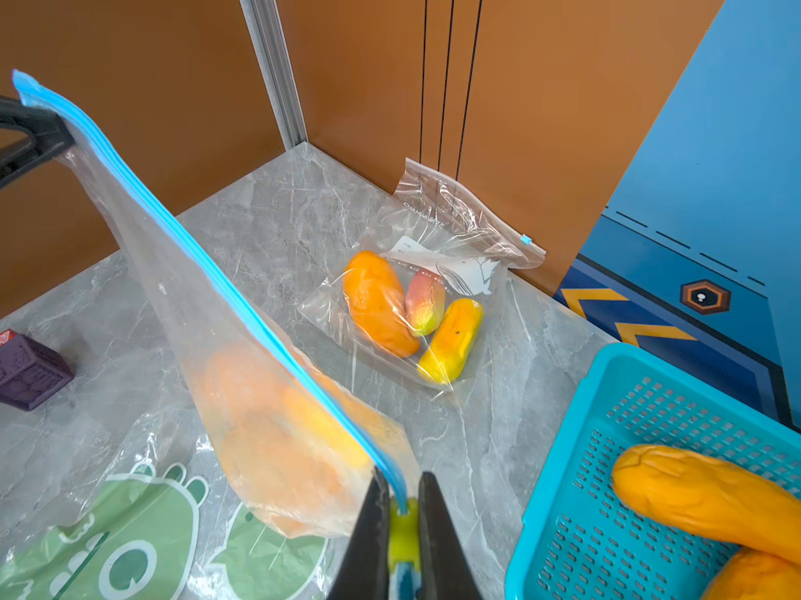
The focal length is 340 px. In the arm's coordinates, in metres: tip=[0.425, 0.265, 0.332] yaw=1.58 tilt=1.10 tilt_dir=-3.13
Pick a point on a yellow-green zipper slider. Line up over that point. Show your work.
Yellow-green zipper slider: pixel (402, 530)
Going straight down, the gripper lands at: (405, 547)
Gap right in the picture ≈ 0.000 m
Gap up in the picture ≈ -0.009 m, after correcting for the viewing angle (in raw pixels, the point is above the landing spot)
Picture right, in the arm's axes = (cos(yaw), sin(yaw)) = (cos(1.58), sin(1.58)) = (-0.009, 1.000)
Picture up, in the arm's axes = (-sin(yaw), cos(yaw)) = (-1.000, -0.009)
Move = gap right * picture right + gap up * picture up = 0.000 * (-0.009, 1.000) + (-0.009) * (-1.000, -0.009) = (0.009, 0.000) m
Goal = tip + move = (0.425, 0.265) + (0.009, 0.000) = (0.434, 0.265) m
Length of the move = sqrt(0.009^2 + 0.000^2) = 0.009 m
Already lined up (within 0.02 m)? 0.009 < 0.02, so yes
